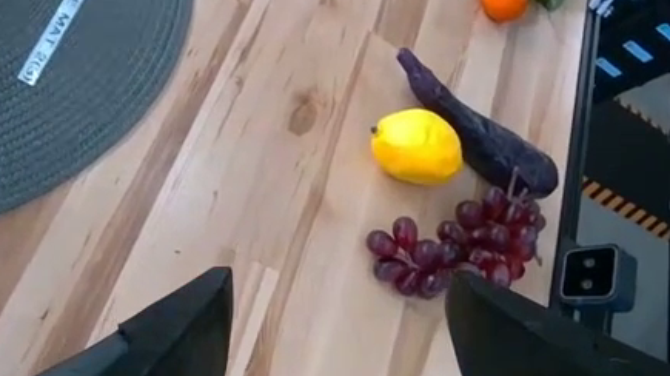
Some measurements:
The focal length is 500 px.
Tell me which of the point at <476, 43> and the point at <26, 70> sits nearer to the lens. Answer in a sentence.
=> Of the two, the point at <476, 43> and the point at <26, 70>, the one nearest the camera is the point at <26, 70>.
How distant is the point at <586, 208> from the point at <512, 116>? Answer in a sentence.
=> The actual distance between the point at <512, 116> and the point at <586, 208> is close to 151.6 cm.
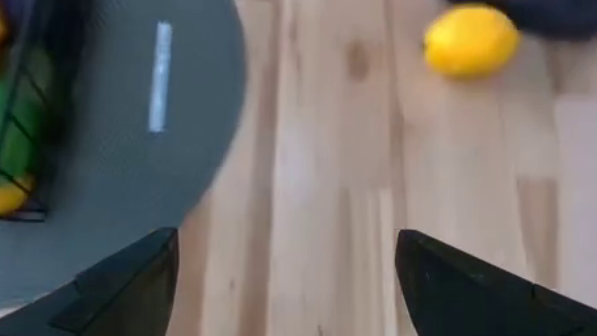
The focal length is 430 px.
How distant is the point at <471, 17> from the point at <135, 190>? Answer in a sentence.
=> The actual distance between the point at <135, 190> and the point at <471, 17> is close to 27.5 cm.
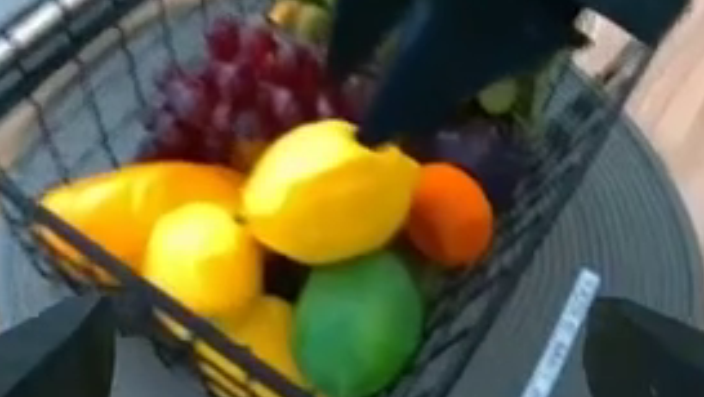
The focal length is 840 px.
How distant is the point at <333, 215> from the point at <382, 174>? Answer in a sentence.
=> The actual distance between the point at <382, 174> and the point at <333, 215> is close to 2.4 cm.
